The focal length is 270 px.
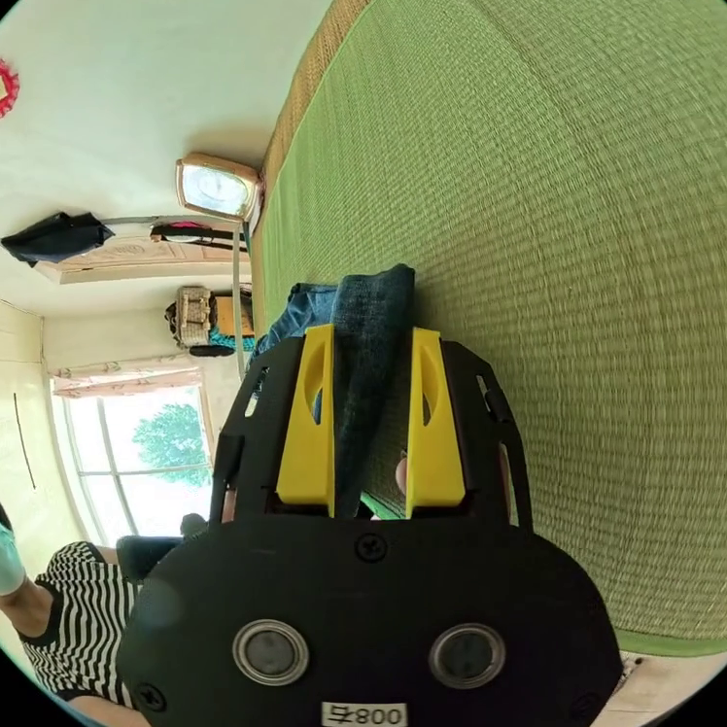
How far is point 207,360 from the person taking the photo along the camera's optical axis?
10.361 ft

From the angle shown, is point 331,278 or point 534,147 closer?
point 534,147

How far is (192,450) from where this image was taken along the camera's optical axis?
317.3 cm

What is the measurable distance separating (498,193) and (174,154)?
1253mm

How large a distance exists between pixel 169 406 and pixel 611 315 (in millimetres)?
3976

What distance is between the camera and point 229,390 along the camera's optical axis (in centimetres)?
332.4

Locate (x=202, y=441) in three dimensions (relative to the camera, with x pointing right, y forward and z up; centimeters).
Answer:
(-214.3, 323.4, -107.4)

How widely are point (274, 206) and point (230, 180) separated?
412mm

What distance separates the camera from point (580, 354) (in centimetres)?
12.7

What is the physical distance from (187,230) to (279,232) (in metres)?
1.016

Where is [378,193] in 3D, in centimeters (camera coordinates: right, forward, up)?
(1.7, 29.4, 20.7)

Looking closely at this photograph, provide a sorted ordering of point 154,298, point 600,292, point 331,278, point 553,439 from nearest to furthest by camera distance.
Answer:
point 600,292 → point 553,439 → point 331,278 → point 154,298

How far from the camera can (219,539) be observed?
1.91 inches

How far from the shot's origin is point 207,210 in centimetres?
112.9

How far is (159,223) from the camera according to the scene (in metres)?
1.201

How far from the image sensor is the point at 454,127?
17.5 centimetres

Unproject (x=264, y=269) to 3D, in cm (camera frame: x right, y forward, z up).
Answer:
(-40.0, 101.4, 37.0)

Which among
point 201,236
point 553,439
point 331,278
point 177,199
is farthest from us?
point 201,236

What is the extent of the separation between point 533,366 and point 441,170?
0.610 feet

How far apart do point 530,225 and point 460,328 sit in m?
0.095

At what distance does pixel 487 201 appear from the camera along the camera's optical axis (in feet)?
0.552

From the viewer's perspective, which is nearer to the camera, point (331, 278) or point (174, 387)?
point (331, 278)
